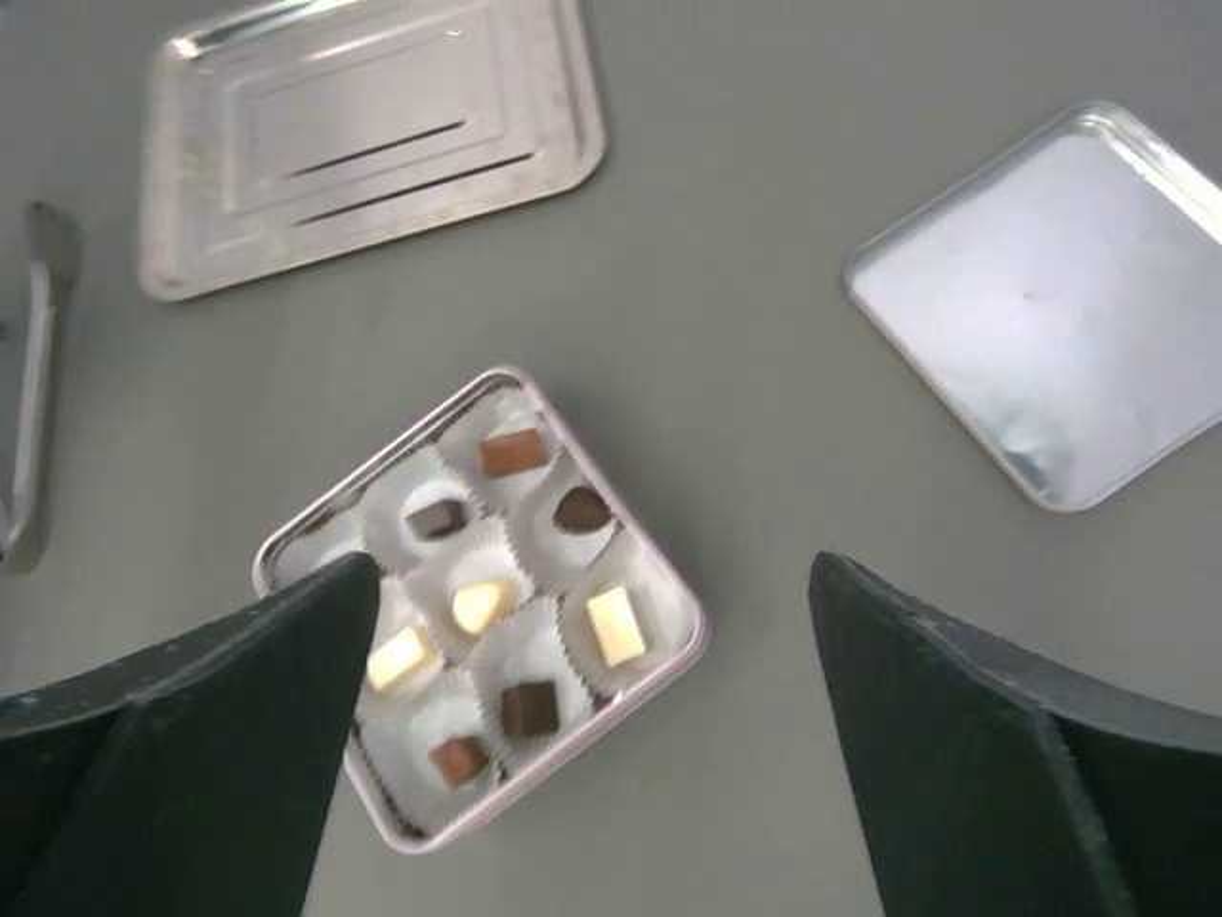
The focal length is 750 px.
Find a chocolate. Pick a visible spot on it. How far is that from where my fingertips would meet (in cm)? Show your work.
Where the fingertips would meet: at (592, 566), depth ~ 14.9 cm
Chocolate: at (527, 705), depth ~ 37.8 cm
Forward = object depth - fingertip depth = 37.8 - 14.9 = 22.9 cm
Right of the fingertips ~ -3.8 cm
Down from the fingertips ~ 10.2 cm
Distance = sqrt(forward**2 + right**2 + down**2) = sqrt(22.9**2 + (-3.8)**2 + 10.2**2) = 25.4 cm
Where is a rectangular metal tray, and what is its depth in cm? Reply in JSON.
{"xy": [503, 377], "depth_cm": 40.8}
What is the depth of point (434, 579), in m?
0.409
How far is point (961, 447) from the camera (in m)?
0.397
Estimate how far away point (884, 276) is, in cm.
43.4
